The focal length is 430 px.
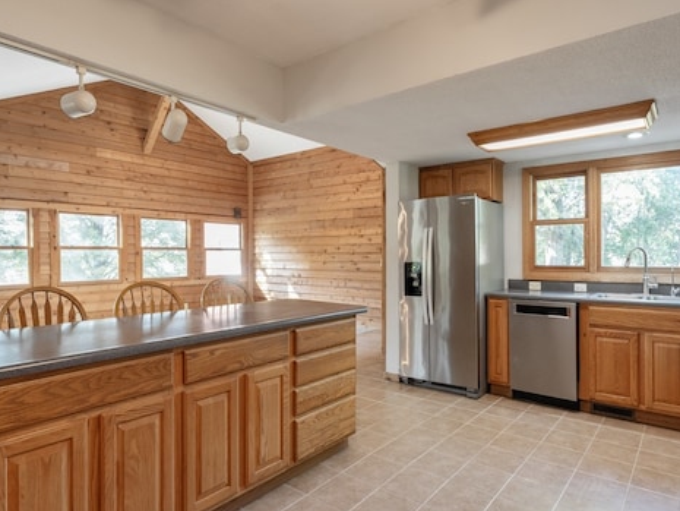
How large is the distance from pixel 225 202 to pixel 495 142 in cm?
604

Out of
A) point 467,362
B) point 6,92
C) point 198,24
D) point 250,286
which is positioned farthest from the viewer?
point 250,286

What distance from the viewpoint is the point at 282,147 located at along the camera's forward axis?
25.0 ft

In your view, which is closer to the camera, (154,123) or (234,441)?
(234,441)

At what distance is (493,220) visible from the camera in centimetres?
396

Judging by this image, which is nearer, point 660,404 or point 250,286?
point 660,404

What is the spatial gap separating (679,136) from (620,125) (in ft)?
3.22

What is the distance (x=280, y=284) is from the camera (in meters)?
8.09

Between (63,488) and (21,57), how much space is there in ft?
13.0

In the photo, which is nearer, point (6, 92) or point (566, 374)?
point (566, 374)

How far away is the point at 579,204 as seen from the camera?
3800 millimetres

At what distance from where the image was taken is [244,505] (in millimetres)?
2185

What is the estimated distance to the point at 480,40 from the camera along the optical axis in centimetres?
206

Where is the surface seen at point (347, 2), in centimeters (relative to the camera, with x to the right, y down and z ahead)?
(5, -129, 223)

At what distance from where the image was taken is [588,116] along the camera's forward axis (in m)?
2.65

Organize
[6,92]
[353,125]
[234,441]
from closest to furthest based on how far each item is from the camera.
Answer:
[234,441]
[353,125]
[6,92]

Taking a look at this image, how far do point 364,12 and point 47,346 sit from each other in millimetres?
2120

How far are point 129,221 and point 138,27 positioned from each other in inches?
206

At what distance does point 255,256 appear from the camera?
853 centimetres

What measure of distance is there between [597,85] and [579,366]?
6.99ft

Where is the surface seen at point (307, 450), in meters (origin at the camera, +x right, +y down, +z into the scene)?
(-0.17, 1.10, 2.42)

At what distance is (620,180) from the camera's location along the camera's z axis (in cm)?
358

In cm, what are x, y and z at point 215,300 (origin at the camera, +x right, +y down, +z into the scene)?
(-95, 36, 344)
